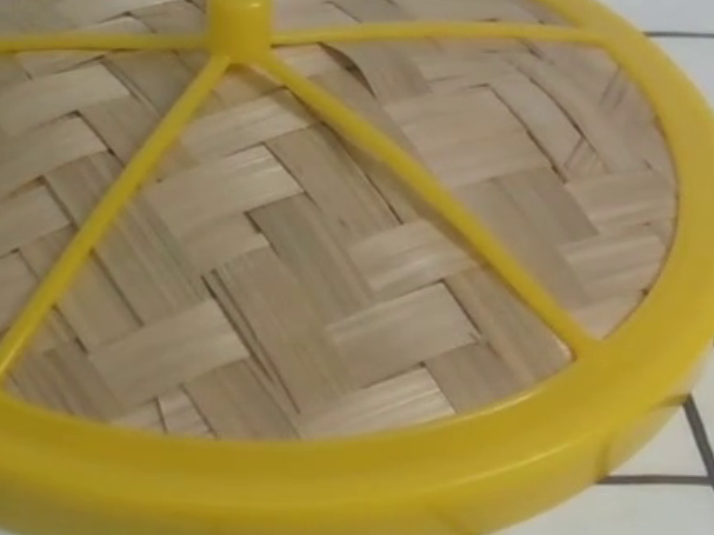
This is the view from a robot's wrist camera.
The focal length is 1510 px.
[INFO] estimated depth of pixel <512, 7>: 0.38 m
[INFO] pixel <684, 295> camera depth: 0.31 m
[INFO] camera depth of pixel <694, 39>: 0.42 m
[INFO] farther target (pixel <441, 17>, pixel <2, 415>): Pixel <441, 17>
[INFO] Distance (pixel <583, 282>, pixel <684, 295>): 0.02 m
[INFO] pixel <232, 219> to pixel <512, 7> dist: 0.11 m
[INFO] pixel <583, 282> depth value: 0.31 m
